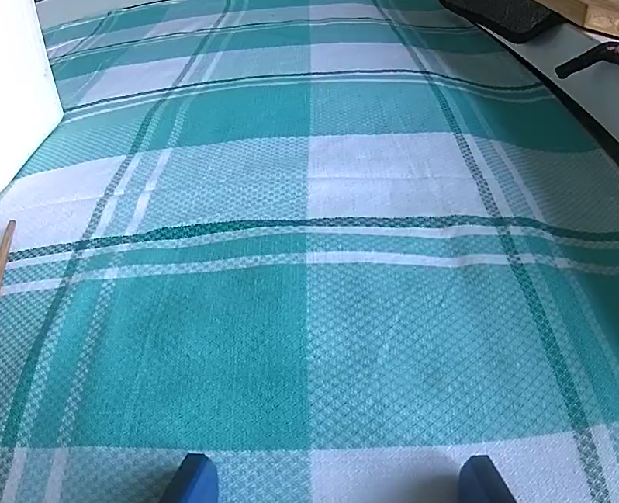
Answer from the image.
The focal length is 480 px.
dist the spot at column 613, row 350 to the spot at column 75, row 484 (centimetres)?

17.9 centimeters

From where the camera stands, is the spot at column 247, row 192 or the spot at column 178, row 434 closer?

the spot at column 178, row 434

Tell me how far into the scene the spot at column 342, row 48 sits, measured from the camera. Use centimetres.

37.4 centimeters

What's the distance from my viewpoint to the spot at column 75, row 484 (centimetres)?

11.3 centimeters

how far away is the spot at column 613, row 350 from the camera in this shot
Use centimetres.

13.9 centimeters

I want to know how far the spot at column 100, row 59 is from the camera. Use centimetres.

42.0 centimeters

